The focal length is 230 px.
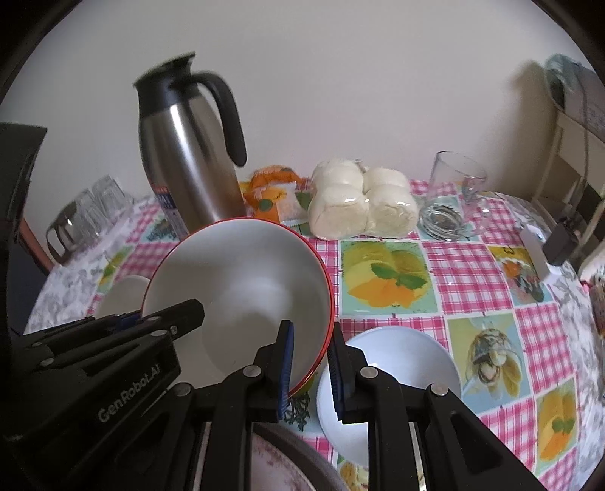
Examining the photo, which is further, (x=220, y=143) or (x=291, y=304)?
(x=220, y=143)

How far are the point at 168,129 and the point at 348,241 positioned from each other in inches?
10.98

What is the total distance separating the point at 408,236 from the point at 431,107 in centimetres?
27.4

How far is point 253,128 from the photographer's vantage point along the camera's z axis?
1.259 ft

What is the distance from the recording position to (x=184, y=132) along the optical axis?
0.216 m

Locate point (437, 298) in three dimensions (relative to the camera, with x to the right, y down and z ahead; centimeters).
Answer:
(15.6, 3.9, 24.4)

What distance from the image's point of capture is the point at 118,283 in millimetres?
219

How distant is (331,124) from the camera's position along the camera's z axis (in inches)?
14.76

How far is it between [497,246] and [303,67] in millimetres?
451

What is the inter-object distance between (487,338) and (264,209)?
0.338 metres

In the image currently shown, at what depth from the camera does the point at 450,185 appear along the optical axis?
0.820 feet

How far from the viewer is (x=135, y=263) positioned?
0.322 meters

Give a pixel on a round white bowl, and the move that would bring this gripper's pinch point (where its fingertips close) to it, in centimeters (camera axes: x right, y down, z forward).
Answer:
[416, 357], offset (9.3, 4.2, 4.4)

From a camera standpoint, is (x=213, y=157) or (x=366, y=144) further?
(x=366, y=144)

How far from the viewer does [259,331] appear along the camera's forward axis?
16.0 cm

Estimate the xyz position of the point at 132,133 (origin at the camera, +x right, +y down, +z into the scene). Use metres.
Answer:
(-0.408, -0.312, 0.360)

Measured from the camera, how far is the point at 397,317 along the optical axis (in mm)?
237
